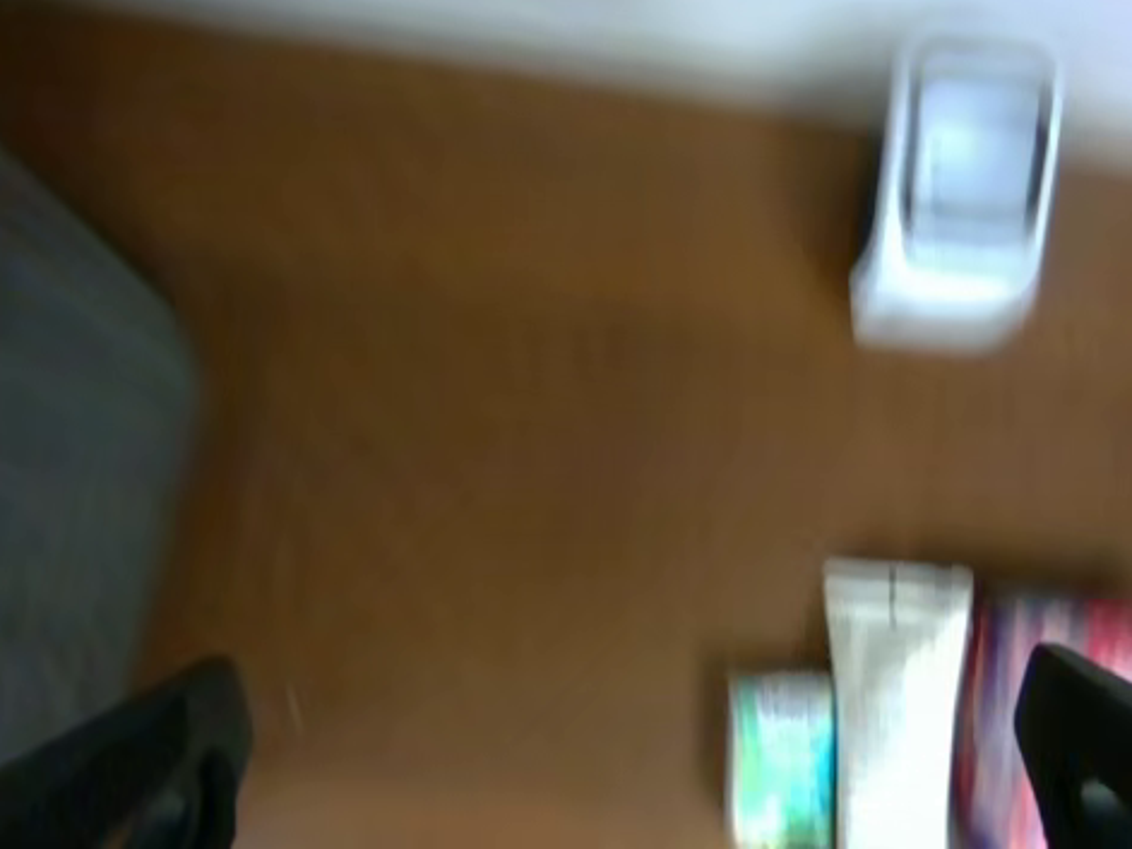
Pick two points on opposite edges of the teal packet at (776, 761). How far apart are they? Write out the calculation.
Physical size ≈ 5.1 cm
Edge pixels: (731, 761), (832, 761)
Size in the image = 832 − 731 = 101 px
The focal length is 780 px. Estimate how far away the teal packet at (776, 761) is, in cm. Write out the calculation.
Depth = focal length × physical size ÷ size in the image = 780 × 5.1 ÷ 101 = 39.4 cm
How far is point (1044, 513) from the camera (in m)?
0.44
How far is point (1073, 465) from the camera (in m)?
0.45
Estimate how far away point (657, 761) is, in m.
0.41
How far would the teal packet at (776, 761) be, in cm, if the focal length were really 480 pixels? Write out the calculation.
Depth = focal length × physical size ÷ size in the image = 480 × 5.1 ÷ 101 = 24.2 cm
